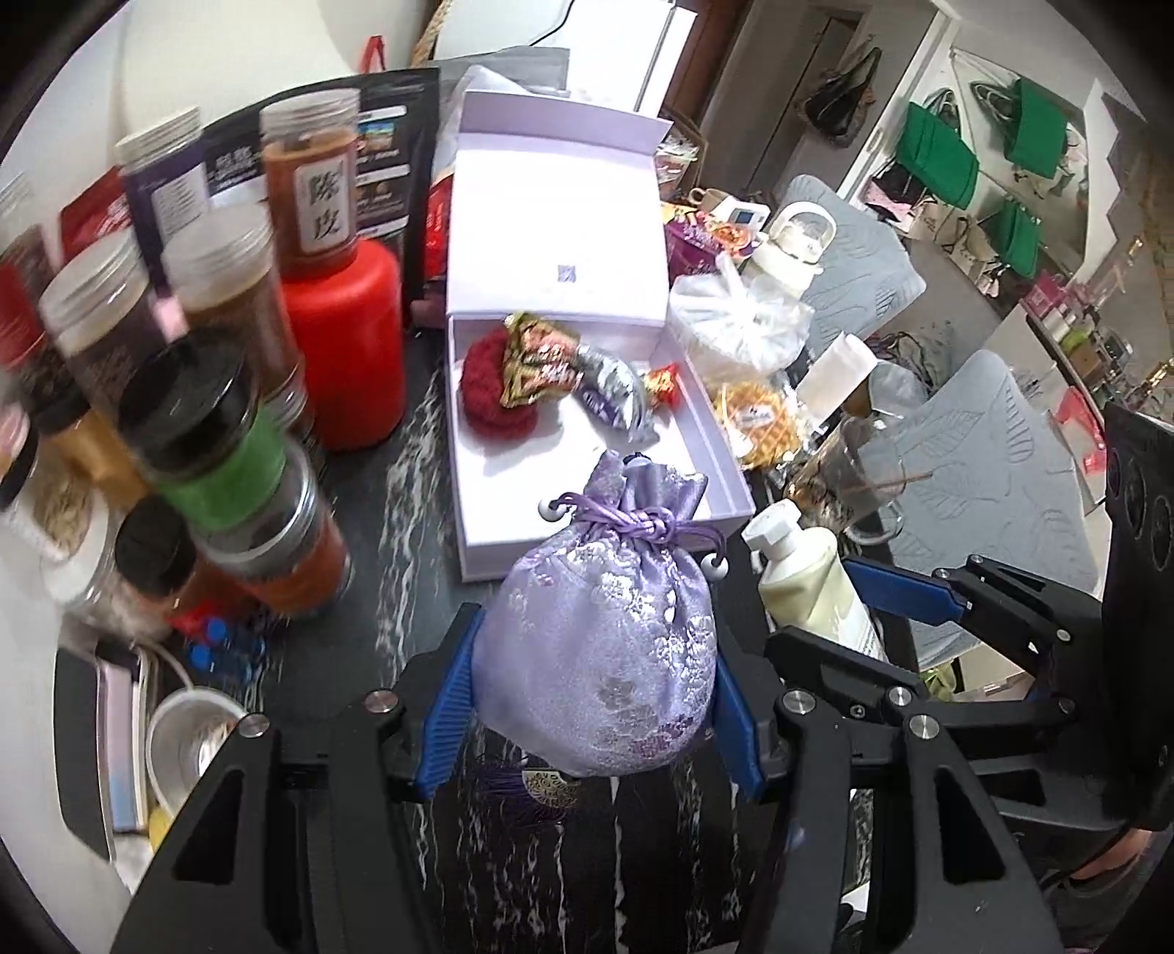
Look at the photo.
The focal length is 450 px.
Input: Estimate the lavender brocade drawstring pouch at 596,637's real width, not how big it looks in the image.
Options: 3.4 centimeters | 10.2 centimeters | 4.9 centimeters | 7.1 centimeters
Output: 4.9 centimeters
